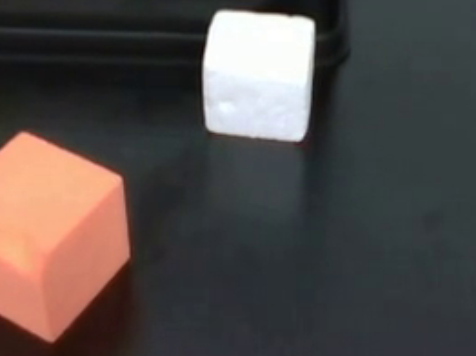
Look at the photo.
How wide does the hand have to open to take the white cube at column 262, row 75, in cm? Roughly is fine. Probably around 3 cm.
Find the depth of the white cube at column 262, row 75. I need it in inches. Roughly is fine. Close to 12 in.
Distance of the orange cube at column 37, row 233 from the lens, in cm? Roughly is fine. About 26 cm from the camera.
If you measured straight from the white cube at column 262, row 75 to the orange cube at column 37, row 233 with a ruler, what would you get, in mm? Roughly 85 mm in a straight line.
